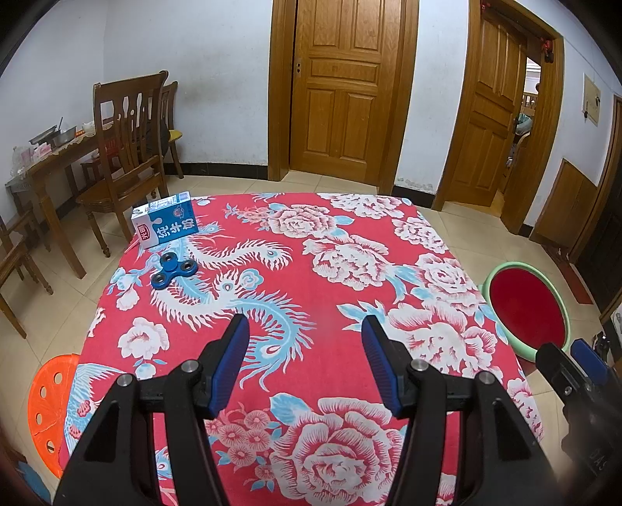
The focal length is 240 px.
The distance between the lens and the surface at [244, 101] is 1.47 m.
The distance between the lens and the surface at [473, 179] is 1.74 m.
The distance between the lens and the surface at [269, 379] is 0.21 m.
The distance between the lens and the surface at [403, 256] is 0.36 m.
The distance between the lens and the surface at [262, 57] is 1.23 m.
